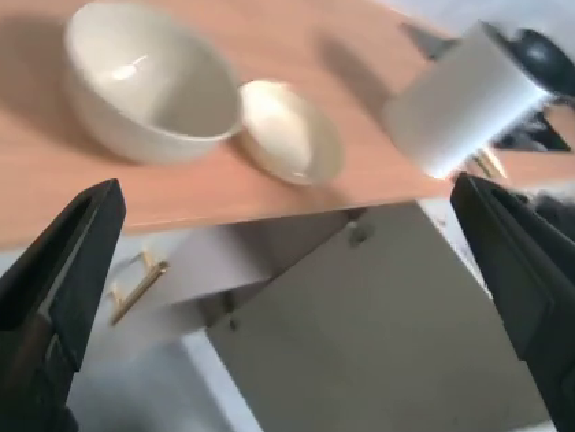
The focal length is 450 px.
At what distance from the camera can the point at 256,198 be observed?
416 millimetres

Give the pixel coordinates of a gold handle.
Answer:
(141, 291)

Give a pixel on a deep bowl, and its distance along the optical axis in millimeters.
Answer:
(149, 76), 388 millimeters

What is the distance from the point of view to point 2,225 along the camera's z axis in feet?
0.818

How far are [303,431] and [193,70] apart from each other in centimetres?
79.4

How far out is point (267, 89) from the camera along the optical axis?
20.01 inches

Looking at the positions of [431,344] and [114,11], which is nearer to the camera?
[114,11]

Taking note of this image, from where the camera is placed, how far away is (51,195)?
282 millimetres

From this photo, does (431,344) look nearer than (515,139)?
Yes

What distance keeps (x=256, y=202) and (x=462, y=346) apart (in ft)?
1.465

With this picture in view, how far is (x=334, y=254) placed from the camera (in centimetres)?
79.0

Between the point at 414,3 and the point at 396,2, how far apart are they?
2.65 inches

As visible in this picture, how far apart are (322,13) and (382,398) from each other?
2.415ft

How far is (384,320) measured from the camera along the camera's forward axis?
0.753m

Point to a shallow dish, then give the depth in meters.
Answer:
(290,132), 0.532 meters

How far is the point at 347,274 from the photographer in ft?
2.563

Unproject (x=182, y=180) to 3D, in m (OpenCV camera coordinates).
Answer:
(-0.088, -0.030, 0.367)

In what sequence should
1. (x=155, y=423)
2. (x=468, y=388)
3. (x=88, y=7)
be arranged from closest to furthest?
(x=88, y=7) → (x=468, y=388) → (x=155, y=423)

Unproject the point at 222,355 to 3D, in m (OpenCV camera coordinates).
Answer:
(-0.155, 0.329, 1.043)

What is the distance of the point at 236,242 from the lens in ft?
2.883
